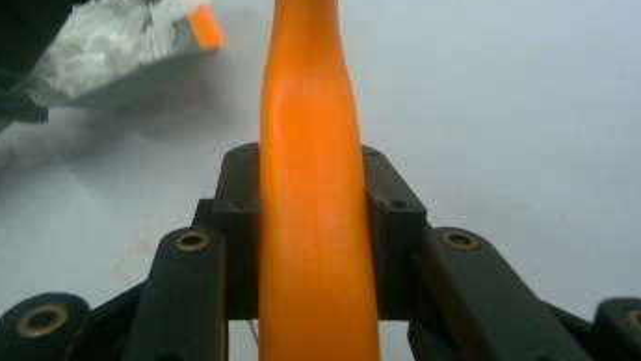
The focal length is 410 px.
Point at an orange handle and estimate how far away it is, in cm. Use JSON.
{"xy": [314, 183], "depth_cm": 8.4}
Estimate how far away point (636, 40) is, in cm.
23.1
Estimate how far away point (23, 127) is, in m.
0.424
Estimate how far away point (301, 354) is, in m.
0.070
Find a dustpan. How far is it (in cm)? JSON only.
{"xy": [116, 86], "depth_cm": 28.7}
